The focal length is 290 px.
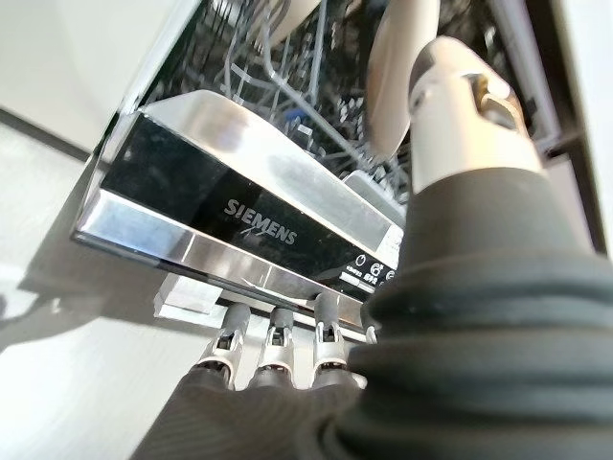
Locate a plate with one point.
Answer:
[397, 66]

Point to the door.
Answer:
(239, 225)

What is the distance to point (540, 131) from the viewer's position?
1.382 feet
